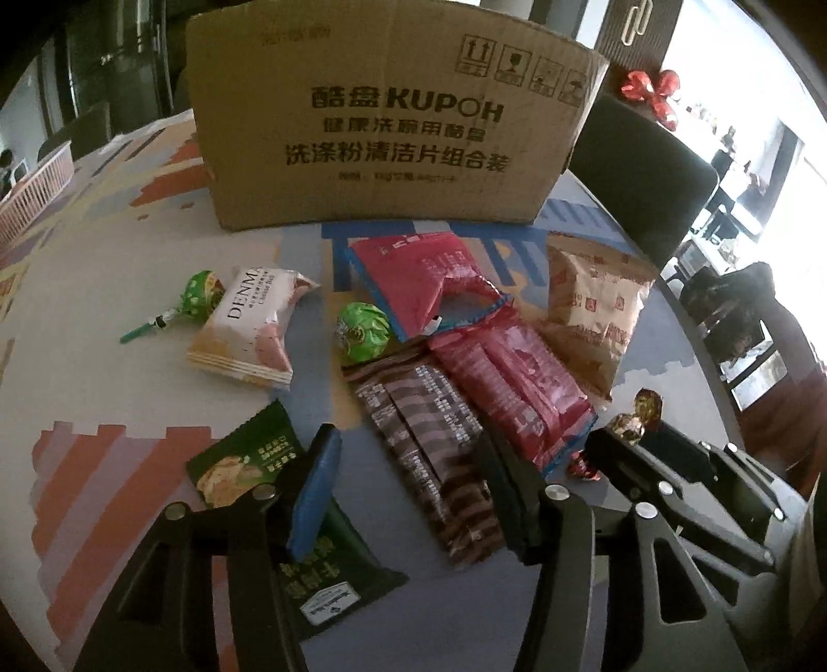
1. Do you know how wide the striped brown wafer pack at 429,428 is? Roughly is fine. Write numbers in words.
Four centimetres.
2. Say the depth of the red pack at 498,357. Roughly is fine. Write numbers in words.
Fourteen centimetres.
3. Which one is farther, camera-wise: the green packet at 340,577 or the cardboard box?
The cardboard box.
